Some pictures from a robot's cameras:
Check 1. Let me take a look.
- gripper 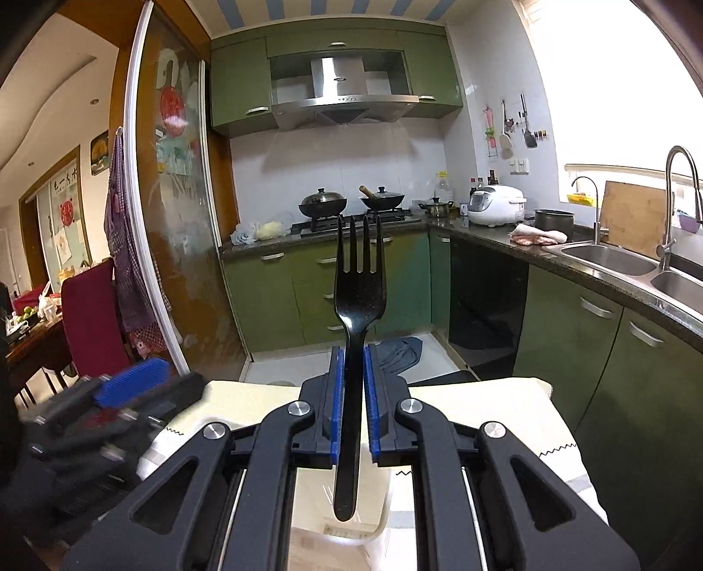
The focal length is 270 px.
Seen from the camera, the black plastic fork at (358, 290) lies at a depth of 14 cm.
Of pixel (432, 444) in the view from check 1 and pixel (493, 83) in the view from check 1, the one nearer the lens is pixel (432, 444) in the view from check 1.
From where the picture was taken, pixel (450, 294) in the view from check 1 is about 147 cm away.
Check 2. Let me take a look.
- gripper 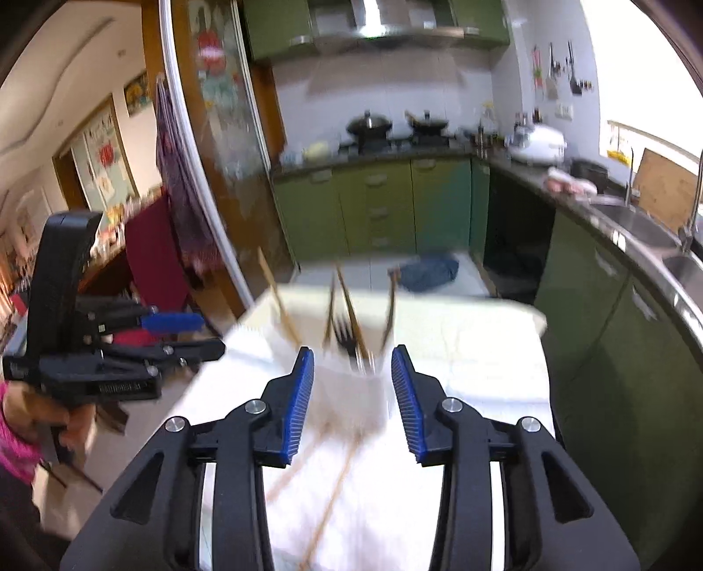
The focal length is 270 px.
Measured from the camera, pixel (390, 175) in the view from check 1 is 201 cm away.
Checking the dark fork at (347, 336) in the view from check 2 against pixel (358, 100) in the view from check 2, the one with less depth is the dark fork at (347, 336) in the view from check 2.
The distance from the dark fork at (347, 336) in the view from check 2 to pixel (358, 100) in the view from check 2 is 206 cm.
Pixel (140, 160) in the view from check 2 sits 194 cm from the camera.
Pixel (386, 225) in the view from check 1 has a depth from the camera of 162 cm.
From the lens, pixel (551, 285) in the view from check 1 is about 67 cm away.
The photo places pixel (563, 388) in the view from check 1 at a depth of 63 cm.
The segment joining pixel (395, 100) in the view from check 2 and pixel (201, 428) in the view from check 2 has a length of 224 cm.
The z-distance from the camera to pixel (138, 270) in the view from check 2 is 84 cm.
